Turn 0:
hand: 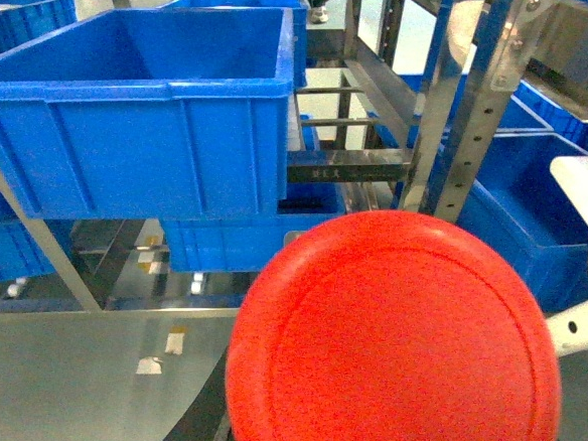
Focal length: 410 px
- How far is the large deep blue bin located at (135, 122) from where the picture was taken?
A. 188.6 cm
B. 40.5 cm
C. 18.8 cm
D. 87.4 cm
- B
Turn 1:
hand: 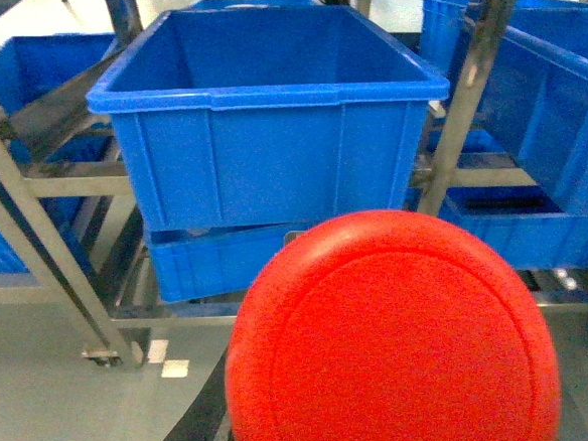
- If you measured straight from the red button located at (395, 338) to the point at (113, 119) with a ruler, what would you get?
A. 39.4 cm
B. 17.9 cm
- A
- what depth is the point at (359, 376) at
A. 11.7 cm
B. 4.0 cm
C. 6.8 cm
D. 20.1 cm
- C
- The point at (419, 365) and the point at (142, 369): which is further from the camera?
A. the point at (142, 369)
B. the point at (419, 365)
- A
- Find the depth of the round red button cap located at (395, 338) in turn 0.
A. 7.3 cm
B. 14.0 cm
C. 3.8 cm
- A
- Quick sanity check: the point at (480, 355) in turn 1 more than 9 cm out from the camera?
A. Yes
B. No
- B
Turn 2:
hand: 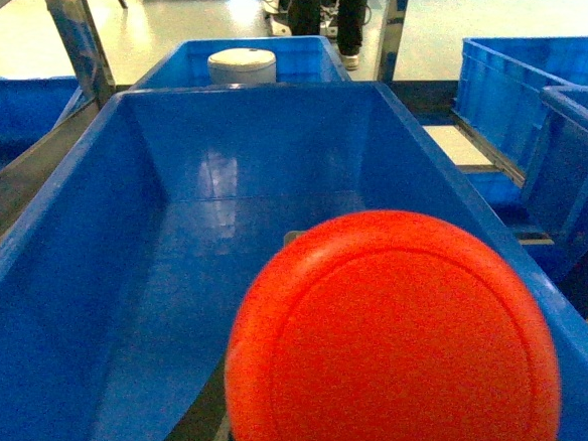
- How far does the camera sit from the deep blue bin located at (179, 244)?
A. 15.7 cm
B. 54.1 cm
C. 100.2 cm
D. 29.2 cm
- B
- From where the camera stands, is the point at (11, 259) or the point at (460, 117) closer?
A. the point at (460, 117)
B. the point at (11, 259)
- B
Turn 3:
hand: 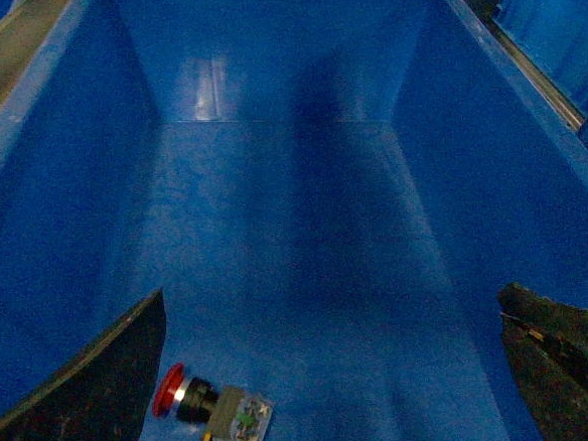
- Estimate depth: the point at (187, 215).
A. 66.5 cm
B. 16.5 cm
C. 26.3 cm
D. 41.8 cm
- D
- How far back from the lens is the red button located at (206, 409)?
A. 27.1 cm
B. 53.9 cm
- A
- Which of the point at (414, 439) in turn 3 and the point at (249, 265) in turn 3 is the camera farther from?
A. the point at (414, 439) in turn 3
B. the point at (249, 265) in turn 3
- B
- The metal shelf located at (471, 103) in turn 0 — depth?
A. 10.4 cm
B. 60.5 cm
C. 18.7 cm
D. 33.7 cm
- B
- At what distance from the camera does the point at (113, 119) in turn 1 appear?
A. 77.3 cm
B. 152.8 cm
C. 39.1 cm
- C
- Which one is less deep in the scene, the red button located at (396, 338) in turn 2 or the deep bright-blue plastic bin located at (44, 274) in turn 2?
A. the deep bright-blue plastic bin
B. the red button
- B
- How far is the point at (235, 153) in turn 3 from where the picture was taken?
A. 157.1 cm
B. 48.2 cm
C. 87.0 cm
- B
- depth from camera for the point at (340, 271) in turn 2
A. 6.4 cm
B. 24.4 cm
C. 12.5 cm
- A
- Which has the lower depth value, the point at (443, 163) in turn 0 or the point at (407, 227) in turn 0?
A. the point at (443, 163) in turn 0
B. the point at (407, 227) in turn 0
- B
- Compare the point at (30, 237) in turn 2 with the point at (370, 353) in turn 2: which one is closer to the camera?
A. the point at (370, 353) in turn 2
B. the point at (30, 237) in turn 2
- A
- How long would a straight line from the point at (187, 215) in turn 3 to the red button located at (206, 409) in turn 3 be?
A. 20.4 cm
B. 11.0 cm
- A
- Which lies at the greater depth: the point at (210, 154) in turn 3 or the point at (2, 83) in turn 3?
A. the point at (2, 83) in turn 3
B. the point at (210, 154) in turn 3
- A
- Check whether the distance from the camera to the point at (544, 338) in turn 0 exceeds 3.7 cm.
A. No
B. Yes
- B
